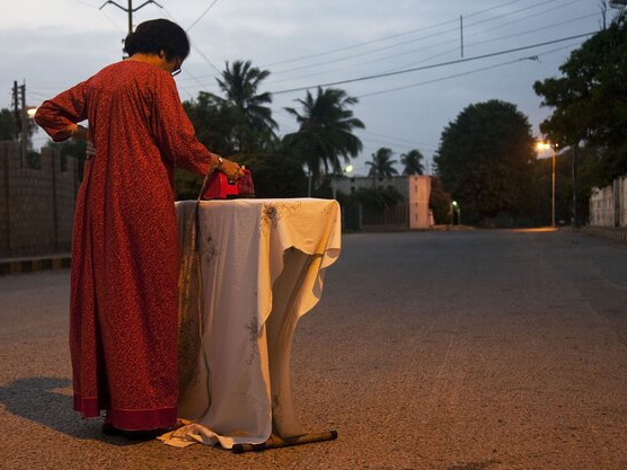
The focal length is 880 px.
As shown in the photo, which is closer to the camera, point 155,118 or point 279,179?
point 155,118

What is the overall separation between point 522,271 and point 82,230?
1147 centimetres

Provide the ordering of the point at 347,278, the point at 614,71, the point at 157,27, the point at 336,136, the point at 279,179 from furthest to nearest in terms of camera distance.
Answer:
the point at 336,136 > the point at 279,179 > the point at 614,71 > the point at 347,278 > the point at 157,27

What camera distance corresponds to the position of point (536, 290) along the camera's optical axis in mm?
10581

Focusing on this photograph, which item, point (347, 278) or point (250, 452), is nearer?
point (250, 452)

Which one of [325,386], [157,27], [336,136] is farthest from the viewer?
[336,136]

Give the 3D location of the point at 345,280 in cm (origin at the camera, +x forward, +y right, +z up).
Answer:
(1254, 46, -64)

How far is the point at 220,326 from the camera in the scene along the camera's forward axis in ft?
11.2

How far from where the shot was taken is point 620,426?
3677mm

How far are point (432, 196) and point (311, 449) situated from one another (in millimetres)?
77179

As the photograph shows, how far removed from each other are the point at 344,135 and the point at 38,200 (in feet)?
120

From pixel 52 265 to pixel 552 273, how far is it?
963 cm

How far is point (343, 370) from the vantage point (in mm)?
5113

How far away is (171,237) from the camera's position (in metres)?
3.43

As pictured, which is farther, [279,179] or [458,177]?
[458,177]

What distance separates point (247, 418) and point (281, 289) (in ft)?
1.67

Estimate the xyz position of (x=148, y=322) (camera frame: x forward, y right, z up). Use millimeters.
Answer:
(3369, -639, -340)

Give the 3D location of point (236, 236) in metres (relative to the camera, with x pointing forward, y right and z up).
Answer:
(3.34, -0.30, 0.00)

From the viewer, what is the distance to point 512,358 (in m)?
5.46

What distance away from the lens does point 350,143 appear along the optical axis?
57.3 meters

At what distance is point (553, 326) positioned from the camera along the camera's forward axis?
7.10 m

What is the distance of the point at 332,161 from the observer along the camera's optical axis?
186ft

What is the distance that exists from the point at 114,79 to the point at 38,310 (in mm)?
5906
